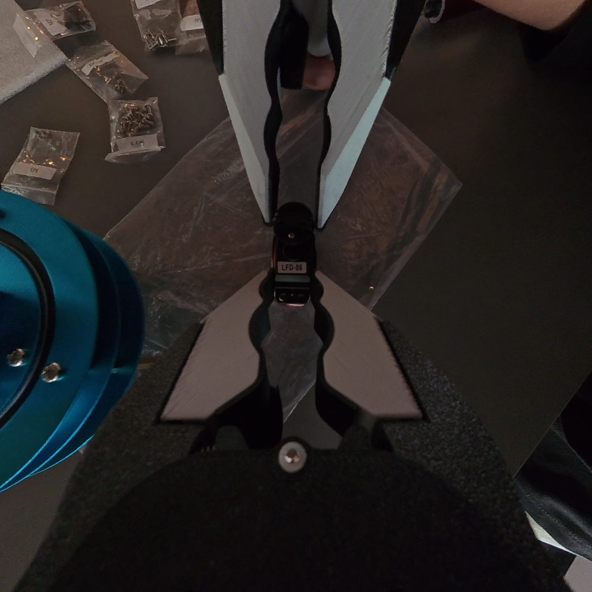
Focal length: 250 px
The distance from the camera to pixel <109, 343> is 10.0cm.
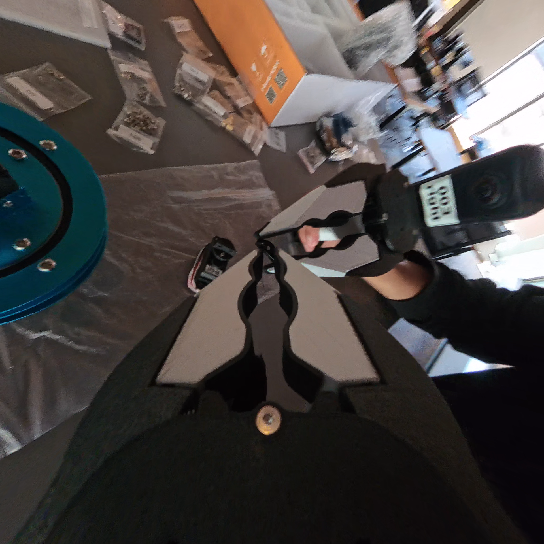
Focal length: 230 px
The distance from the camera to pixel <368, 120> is 47.0cm.
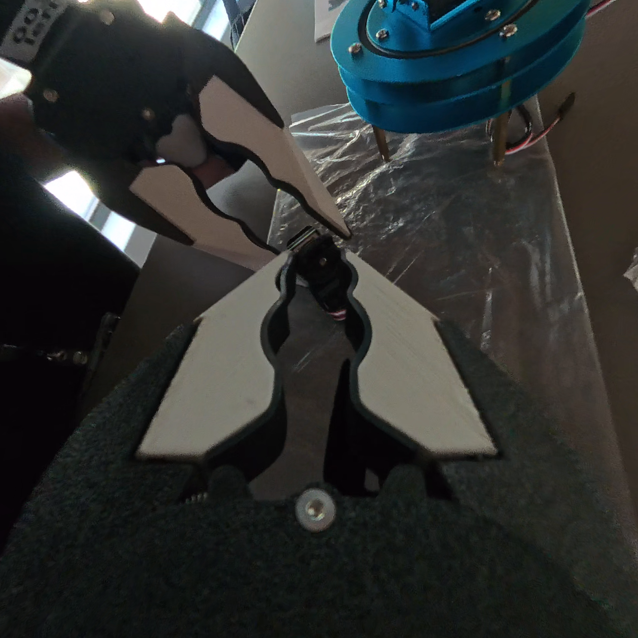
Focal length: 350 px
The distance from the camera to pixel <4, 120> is 22.3cm.
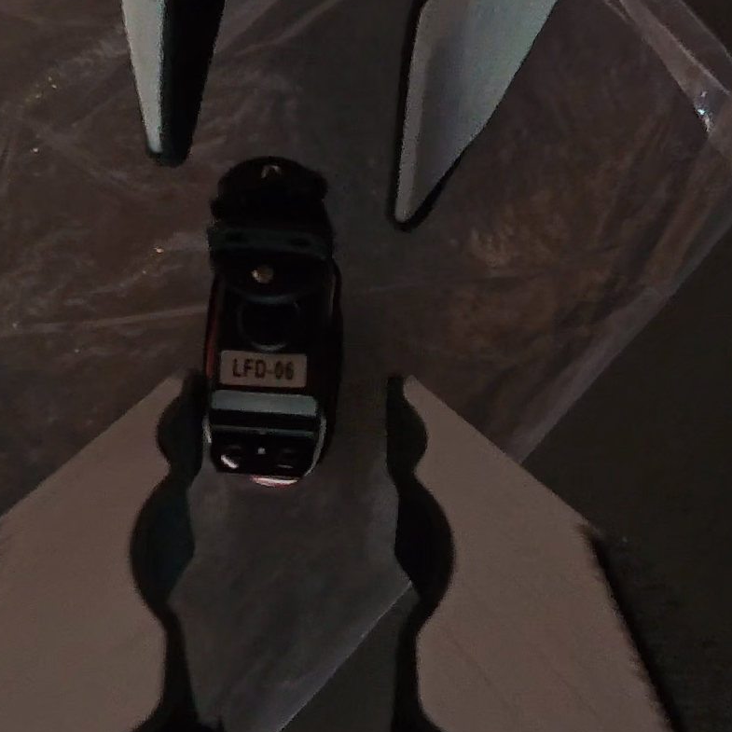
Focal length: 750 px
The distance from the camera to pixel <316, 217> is 14.6cm.
